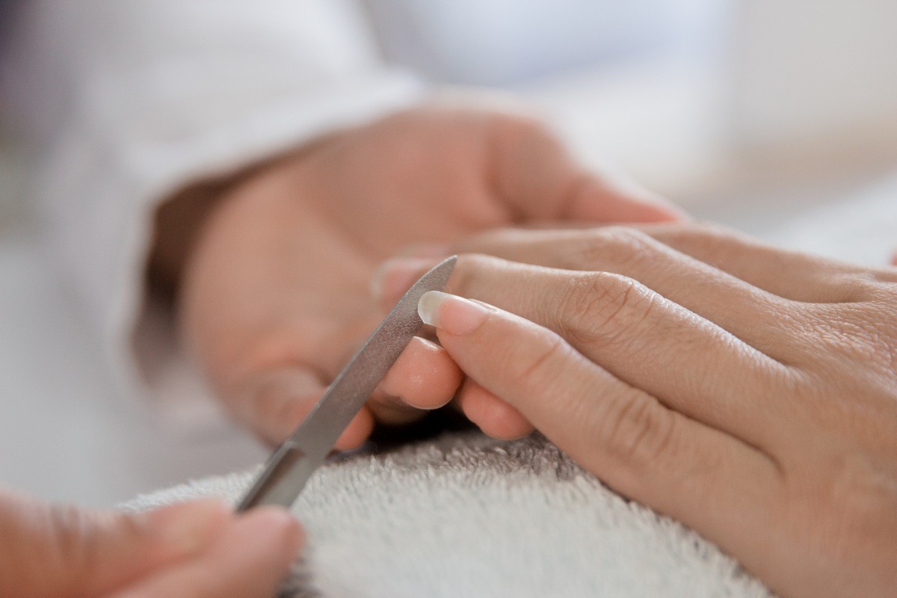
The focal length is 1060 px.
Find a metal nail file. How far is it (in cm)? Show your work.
Position in the image: (342, 400)
Endpoints: (246, 509), (454, 256)
Size in the image = sqrt((454 - 246)^2 + (509 - 256)^2) = 328 px
Physical size ≈ 5.8 cm
Depth = focal length * physical size / size in the image = 1060 * 5.8 / 328 = 18.7 cm
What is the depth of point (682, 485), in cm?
18.4
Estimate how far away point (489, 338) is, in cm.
19.9
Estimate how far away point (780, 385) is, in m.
0.19
